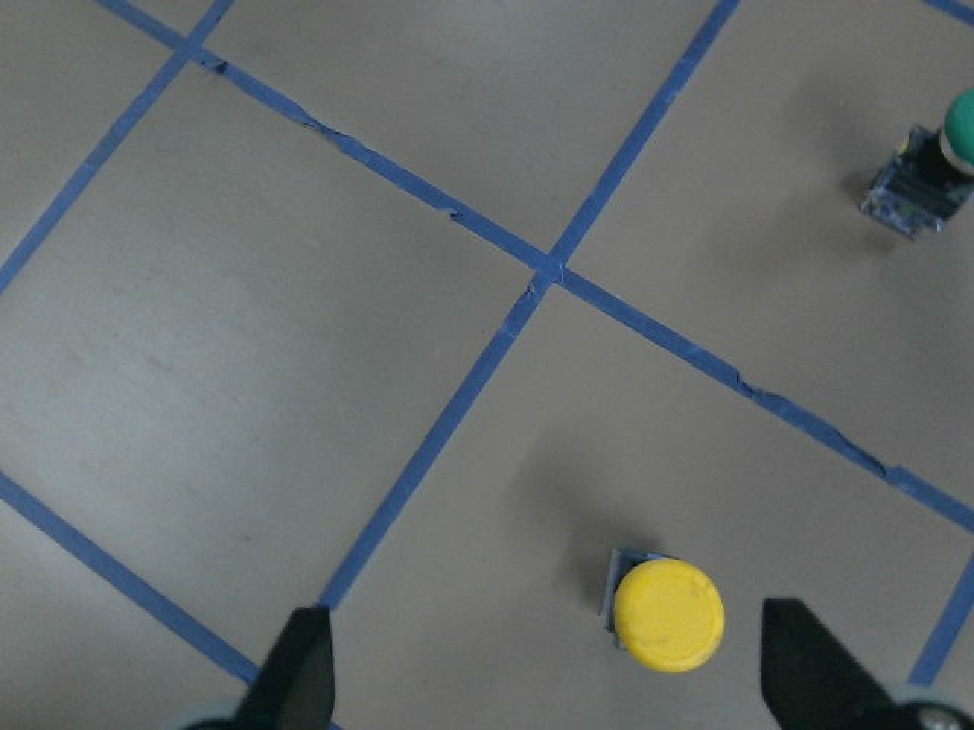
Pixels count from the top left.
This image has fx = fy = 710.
Q1. what's the side-to-side gap from the fingers to the yellow button
In m, please. Answer in JSON. Positive means right.
A1. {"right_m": 0.050}

Q2. Along the gripper's axis, how far is the yellow button ahead of the jaws? In m, please. Answer in JSON.
A2. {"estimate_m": 0.089}

